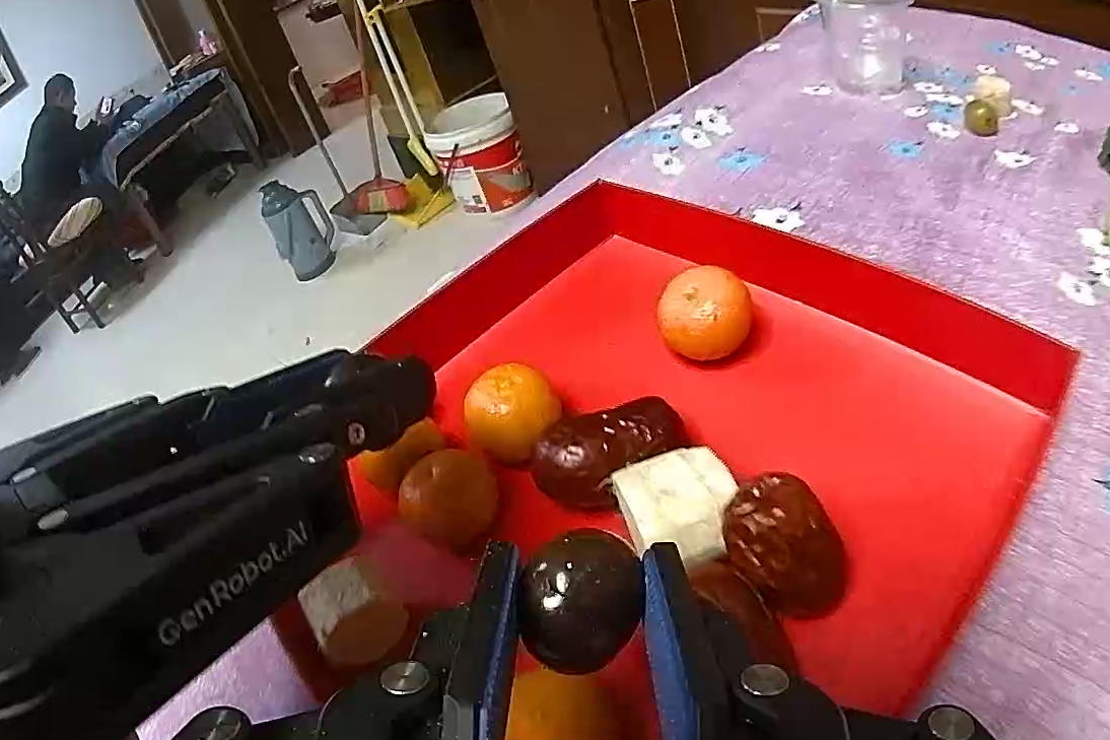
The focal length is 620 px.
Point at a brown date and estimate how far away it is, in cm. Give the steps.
Pixel: (580, 450)
Edges: (547, 494), (663, 400)
Span in the image = √((663 − 547)² + (494 − 400)²) = 149 px
Real span ≈ 4.9 cm
Distance = focal length × real span / span in the image = 620 × 4.9 / 149 = 20.4 cm
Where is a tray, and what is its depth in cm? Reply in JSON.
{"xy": [907, 399], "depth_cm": 20.4}
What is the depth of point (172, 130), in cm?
273.7
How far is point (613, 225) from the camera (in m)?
0.314
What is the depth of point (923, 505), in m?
0.176
